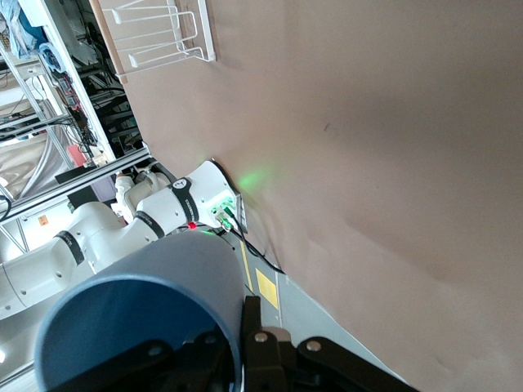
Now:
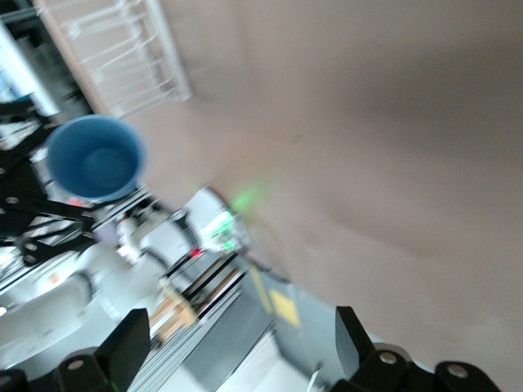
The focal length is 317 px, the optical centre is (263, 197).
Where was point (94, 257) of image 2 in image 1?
[82, 217]
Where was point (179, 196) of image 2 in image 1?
[182, 163]
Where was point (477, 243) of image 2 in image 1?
[507, 280]
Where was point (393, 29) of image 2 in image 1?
[480, 18]
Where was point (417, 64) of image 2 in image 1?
[497, 66]
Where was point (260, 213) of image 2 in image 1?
[265, 198]
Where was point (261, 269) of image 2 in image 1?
[255, 253]
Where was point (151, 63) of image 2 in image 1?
[177, 13]
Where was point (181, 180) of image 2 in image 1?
[187, 147]
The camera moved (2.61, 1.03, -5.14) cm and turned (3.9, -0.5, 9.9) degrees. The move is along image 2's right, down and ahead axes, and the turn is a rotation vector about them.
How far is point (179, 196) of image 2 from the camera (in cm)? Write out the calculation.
In image 1: (182, 163)
Lens distortion: small
Corrected for the turn = (182, 163) rotated by (-3.9, 0.5, -9.9) degrees = (182, 199)
Parallax in x = 182 − 179 = 3 px, too small to triangulate
Estimated depth ≈ 125.5 cm
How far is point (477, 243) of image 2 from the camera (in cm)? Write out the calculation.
In image 1: (507, 280)
Lens distortion: small
Corrected for the turn = (507, 280) rotated by (-3.9, 0.5, -9.9) degrees = (528, 259)
Parallax in x = 528 − 477 = 51 px
Pixels from centre = 528 − 263 = 265 px
Depth = (focal length × move right − pixels from centre × move ahead) / parallax = (317 × 2.61 − 265 × (-5.14)) / 51 = (827.37 − (-1362.1)) / 51 = 2189.47 / 51 = 42.9 cm
